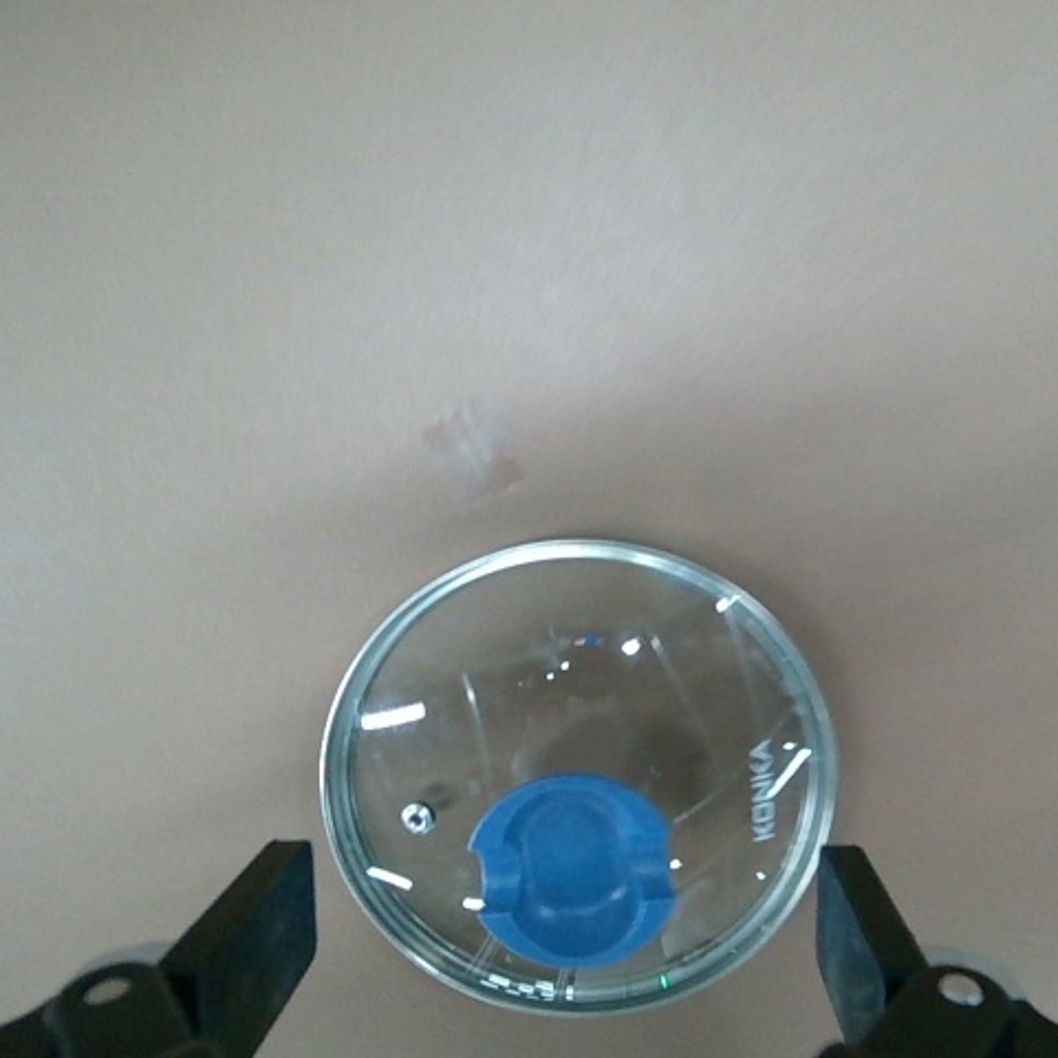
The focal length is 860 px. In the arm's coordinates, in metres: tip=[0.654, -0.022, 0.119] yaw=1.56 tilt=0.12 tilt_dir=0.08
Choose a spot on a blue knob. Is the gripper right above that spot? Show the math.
Blue knob: at (569, 847)
Going straight down, the gripper lands at: (589, 646)
Offset right in the picture: about -0.005 m
Offset up in the picture: about -0.042 m
Picture right, in the arm's axes = (cos(yaw), sin(yaw)) = (cos(1.56), sin(1.56)) = (0.011, 1.000)
Picture up, in the arm's axes = (-sin(yaw), cos(yaw)) = (-1.000, 0.011)
Move = offset right * picture right + offset up * picture up = -0.005 * (0.011, 1.000) + (-0.042) * (-1.000, 0.011) = (0.042, -0.005) m
Target = tip + move = (0.654, -0.022) + (0.042, -0.005) = (0.696, -0.027) m
Length of the move = sqrt(0.042^2 + (-0.005)^2) = 0.042 m
Lined up (within 0.02 m)? 0.042 >= 0.02, so no
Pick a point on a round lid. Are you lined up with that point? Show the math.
Round lid: at (653, 699)
Going straight down, the gripper lands at: (589, 646)
Offset right in the picture: about 0.022 m
Offset up in the picture: about -0.020 m
Picture right, in the arm's axes = (cos(yaw), sin(yaw)) = (cos(1.56), sin(1.56)) = (0.011, 1.000)
Picture up, in the arm's axes = (-sin(yaw), cos(yaw)) = (-1.000, 0.011)
Move = offset right * picture right + offset up * picture up = 0.022 * (0.011, 1.000) + (-0.020) * (-1.000, 0.011) = (0.020, 0.022) m
Target = tip + move = (0.654, -0.022) + (0.020, 0.022) = (0.674, 0.000) m
Length of the move = sqrt(0.020^2 + 0.022^2) = 0.030 m
Lined up (within 0.02 m)? 0.030 >= 0.02, so no
